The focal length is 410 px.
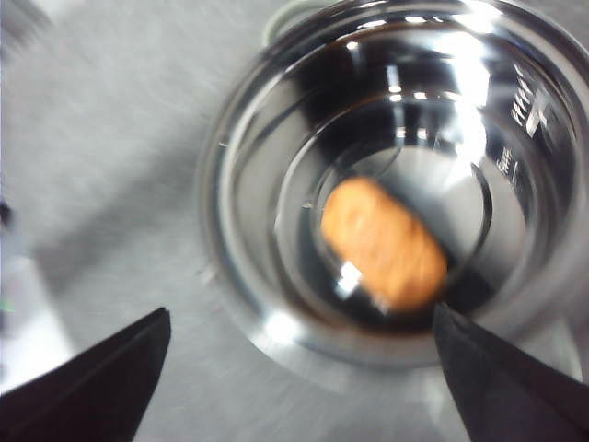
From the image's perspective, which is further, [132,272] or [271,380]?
[132,272]

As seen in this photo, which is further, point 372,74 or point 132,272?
point 132,272

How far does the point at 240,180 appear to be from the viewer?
0.285 metres

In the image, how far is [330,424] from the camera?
32.5cm

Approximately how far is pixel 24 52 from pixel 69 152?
8.76 inches

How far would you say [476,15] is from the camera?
9.14 inches

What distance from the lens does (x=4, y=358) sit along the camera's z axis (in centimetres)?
44.0

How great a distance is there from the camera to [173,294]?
403 millimetres

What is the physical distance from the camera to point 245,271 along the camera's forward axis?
249 mm

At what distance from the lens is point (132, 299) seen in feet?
1.362

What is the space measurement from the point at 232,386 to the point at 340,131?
232mm

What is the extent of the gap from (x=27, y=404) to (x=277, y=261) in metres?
0.244

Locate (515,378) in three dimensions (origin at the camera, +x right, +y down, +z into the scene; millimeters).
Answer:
(43, 32, 85)

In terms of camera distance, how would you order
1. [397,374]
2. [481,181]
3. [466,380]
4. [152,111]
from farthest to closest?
[152,111]
[481,181]
[397,374]
[466,380]

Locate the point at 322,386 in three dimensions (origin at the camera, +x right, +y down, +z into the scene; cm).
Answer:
(1.6, 13.4, 33.6)

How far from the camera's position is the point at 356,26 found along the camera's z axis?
27.5cm

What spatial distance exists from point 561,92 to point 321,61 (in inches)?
5.78

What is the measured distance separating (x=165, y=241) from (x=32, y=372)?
189 mm

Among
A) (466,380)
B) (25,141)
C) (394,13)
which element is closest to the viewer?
(466,380)

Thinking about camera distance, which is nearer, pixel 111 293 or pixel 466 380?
pixel 466 380

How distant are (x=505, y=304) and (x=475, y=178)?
121 millimetres

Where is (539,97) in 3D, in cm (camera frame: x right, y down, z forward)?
(12.5, -6.5, 22.1)

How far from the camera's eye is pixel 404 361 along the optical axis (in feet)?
0.660
